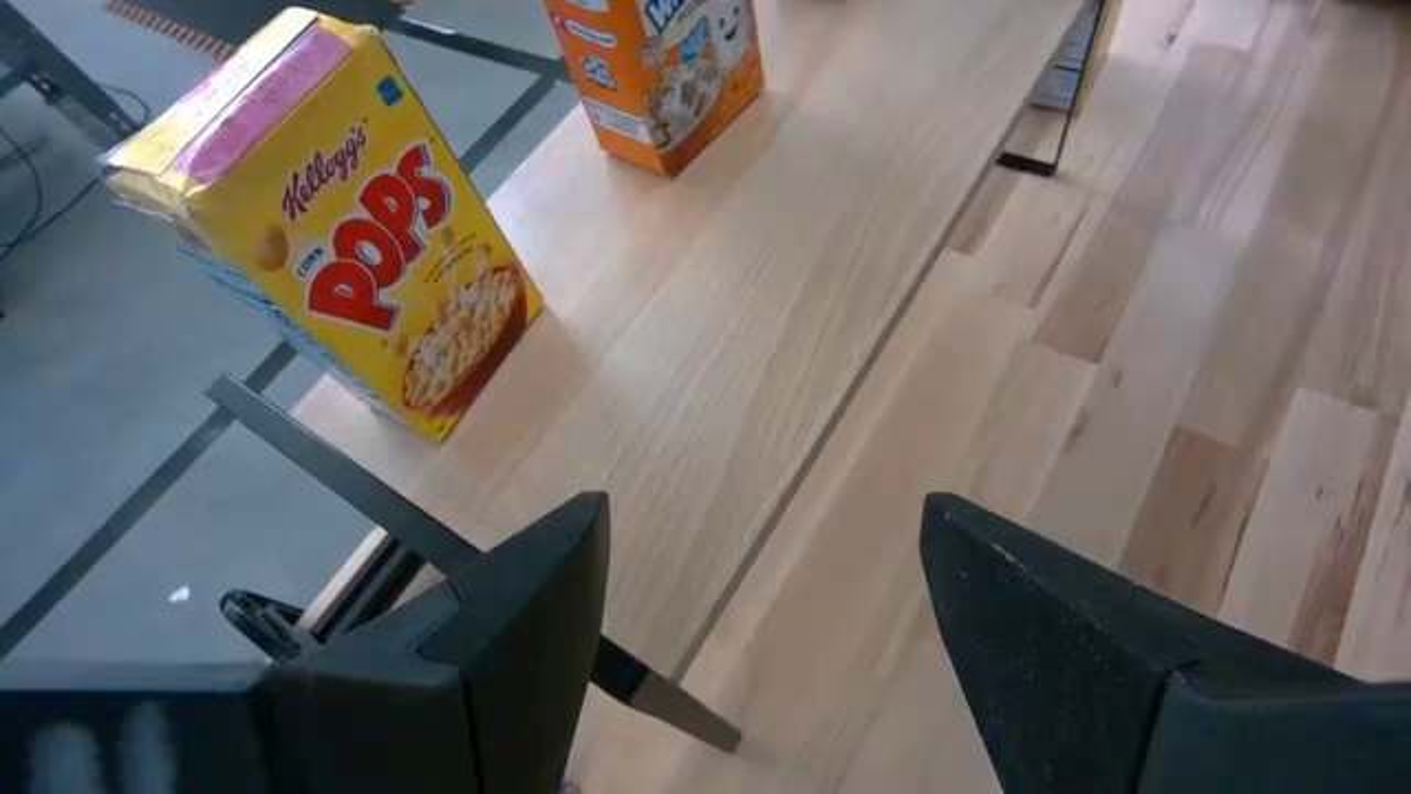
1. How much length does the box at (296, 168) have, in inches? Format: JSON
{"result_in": 5.0}
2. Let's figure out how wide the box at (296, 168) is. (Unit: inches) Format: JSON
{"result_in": 2.9}
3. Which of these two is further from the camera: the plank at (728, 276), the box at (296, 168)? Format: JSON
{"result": "plank"}
